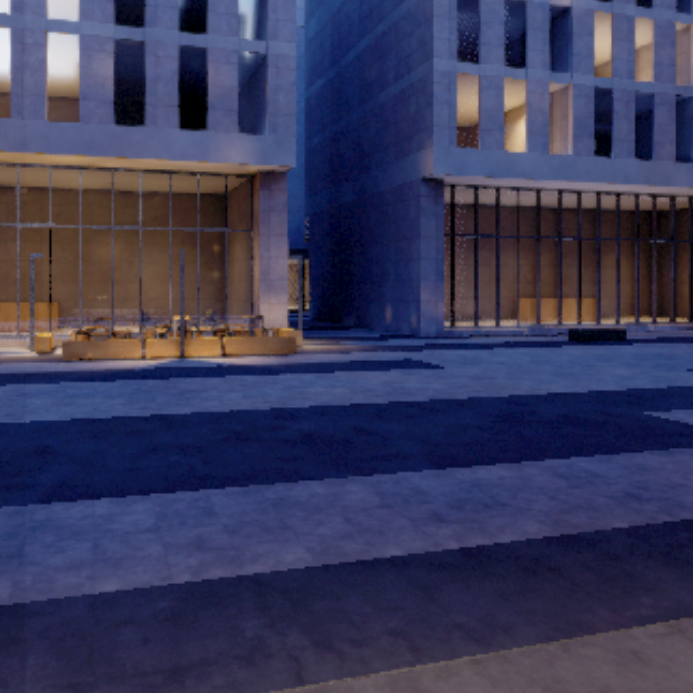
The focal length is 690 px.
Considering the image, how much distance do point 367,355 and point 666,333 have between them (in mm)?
15405

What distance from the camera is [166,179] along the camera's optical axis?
25.4 metres

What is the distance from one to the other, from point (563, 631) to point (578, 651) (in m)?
1.08

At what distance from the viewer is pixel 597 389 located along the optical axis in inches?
524

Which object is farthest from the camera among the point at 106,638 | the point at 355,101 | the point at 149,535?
the point at 355,101

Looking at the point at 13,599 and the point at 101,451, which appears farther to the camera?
the point at 101,451

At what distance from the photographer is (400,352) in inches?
788

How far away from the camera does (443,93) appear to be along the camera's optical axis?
2462 centimetres

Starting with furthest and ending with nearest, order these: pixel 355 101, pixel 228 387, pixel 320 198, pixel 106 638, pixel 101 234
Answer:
pixel 320 198
pixel 355 101
pixel 101 234
pixel 228 387
pixel 106 638

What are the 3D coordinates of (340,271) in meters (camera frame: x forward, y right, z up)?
(34.27, -0.40, 3.90)

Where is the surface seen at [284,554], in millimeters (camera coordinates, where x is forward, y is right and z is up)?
(5109, -467, -1479)

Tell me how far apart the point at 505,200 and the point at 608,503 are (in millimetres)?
28250

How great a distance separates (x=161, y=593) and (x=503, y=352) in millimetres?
16810

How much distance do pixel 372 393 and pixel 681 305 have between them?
30582 millimetres

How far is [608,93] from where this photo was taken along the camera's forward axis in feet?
91.9

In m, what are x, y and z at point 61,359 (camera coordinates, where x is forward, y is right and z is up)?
(17.74, -7.55, -0.28)

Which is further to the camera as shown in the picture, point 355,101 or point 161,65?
point 355,101

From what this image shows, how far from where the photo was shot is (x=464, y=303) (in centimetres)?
3462

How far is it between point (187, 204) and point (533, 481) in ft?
82.6

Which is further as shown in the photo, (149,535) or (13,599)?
(149,535)

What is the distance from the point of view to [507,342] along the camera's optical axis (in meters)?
24.0

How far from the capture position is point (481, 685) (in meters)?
2.83

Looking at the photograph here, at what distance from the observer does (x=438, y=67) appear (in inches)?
963
